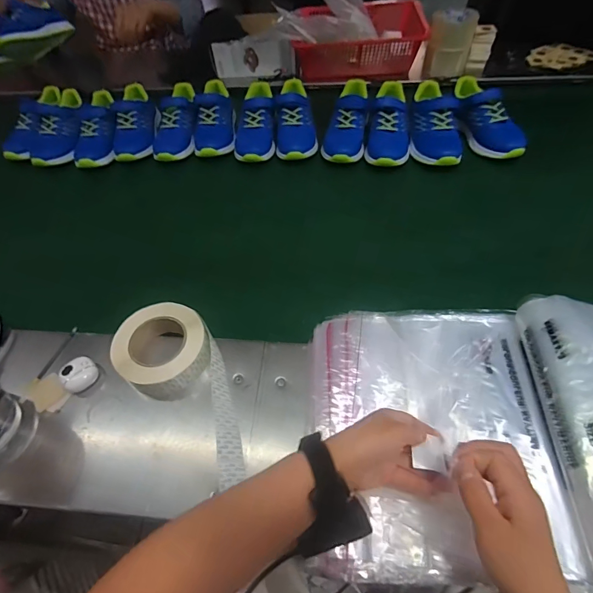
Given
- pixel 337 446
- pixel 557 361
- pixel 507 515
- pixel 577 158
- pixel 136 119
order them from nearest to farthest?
1. pixel 507 515
2. pixel 337 446
3. pixel 557 361
4. pixel 577 158
5. pixel 136 119

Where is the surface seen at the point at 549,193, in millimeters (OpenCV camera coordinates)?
(471, -192, 726)

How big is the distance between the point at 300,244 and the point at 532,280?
49.2 cm

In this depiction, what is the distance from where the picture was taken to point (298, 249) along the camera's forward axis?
0.949 m

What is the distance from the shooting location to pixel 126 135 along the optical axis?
87.5cm

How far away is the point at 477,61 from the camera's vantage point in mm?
1000

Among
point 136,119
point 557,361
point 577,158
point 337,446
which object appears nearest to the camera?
point 337,446

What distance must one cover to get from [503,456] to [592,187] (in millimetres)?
614

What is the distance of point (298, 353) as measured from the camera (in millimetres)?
555

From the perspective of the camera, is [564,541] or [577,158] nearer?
[564,541]

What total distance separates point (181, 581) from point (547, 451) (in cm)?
37.1

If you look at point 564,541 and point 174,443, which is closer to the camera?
point 564,541

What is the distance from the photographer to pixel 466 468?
324mm

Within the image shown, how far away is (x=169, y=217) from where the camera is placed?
3.116 ft

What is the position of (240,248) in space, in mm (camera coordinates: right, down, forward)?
(-141, -120, 958)

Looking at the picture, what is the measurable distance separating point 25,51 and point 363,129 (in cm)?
88.1

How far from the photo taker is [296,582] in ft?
1.573

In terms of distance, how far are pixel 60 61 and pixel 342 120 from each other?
1.174m

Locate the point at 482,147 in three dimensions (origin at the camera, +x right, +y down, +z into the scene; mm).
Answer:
(388, -310, 813)

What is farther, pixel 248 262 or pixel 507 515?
pixel 248 262

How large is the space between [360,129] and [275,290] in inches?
16.46

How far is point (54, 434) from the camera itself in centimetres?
68.8

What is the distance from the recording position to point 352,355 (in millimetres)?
493
